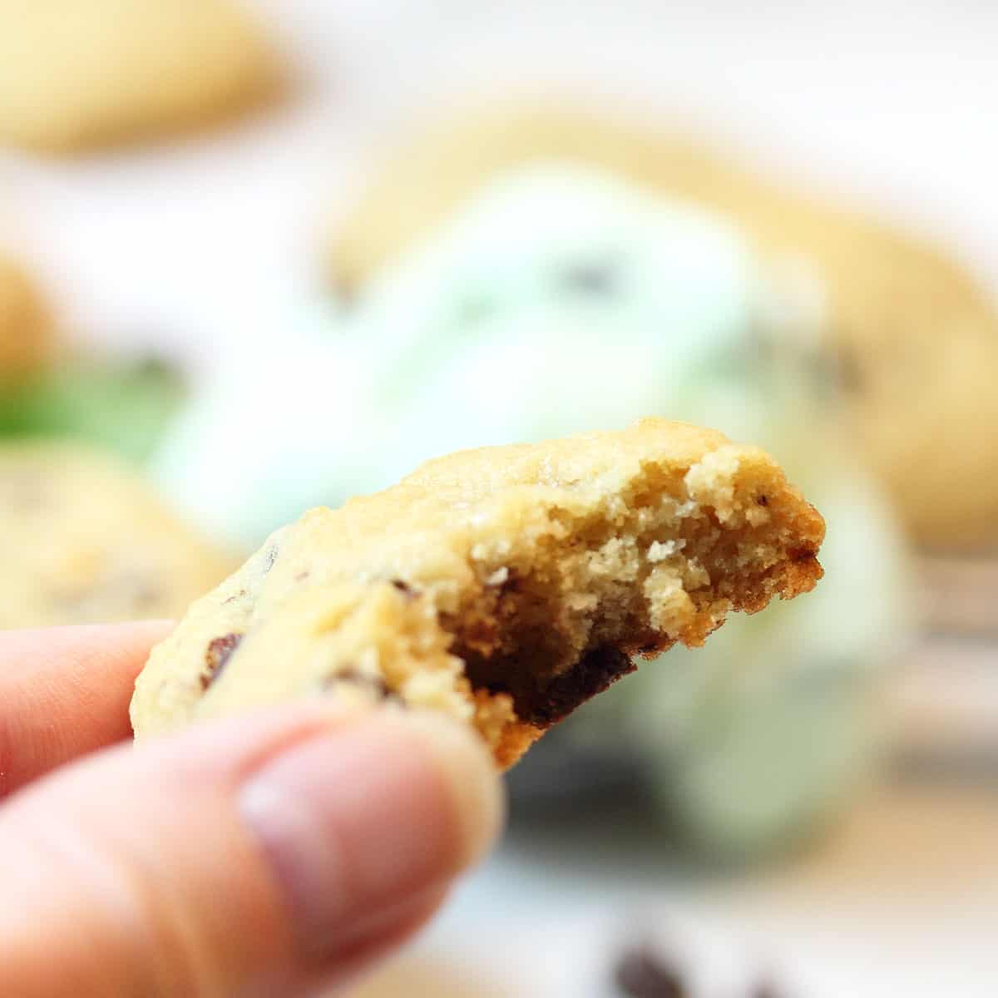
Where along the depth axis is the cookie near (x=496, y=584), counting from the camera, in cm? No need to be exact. 12
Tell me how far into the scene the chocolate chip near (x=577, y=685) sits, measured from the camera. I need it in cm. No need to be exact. 13
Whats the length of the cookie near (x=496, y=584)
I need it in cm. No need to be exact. 5
